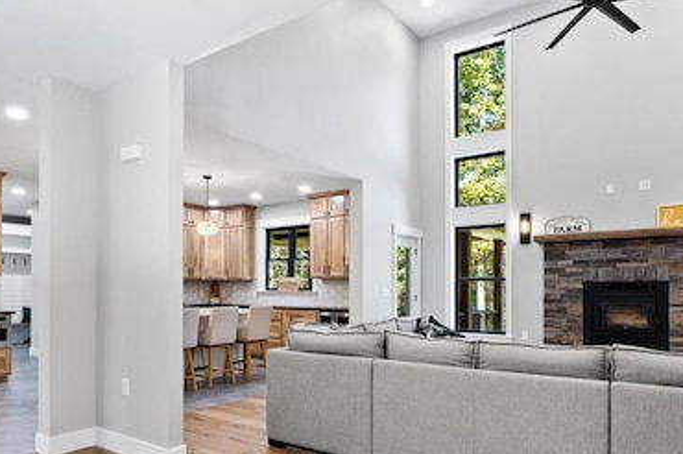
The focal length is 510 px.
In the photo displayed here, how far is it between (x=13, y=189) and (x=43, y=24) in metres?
5.48

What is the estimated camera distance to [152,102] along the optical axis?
3.53m

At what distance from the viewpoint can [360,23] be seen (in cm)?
755

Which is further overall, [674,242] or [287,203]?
[287,203]

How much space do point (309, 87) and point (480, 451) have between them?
4.61 m

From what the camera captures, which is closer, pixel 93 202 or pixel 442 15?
pixel 93 202

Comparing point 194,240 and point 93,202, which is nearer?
point 93,202

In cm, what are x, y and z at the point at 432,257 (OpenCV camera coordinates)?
(149, 55, 867)

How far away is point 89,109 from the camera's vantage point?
3892mm

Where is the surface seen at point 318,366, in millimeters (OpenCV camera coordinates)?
(-170, 985, 3496)

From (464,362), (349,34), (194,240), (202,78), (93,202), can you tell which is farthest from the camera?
(194,240)

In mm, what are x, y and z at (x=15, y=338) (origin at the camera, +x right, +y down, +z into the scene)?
(-7062, 2413, 10305)

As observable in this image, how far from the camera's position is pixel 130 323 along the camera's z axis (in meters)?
3.48

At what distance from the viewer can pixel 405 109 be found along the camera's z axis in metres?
8.65

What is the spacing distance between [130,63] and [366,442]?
2977mm

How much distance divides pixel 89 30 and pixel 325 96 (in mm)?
3736

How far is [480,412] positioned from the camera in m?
2.86

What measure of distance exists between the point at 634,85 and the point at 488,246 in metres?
2.87

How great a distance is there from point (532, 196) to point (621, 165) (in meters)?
1.16

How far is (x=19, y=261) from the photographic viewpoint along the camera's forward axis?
1198cm

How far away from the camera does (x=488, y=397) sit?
9.34ft

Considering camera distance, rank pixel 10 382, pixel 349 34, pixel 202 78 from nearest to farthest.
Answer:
pixel 202 78 → pixel 10 382 → pixel 349 34

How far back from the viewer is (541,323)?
756 centimetres
